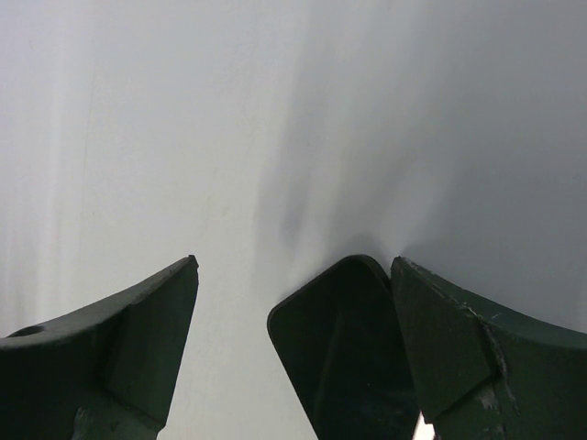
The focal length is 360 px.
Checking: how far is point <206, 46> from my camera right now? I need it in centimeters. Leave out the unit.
21
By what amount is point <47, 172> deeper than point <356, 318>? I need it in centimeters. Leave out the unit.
20
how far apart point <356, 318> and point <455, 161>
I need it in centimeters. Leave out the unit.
8
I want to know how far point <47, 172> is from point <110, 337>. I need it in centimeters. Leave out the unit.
35
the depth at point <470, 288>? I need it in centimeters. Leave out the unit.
13
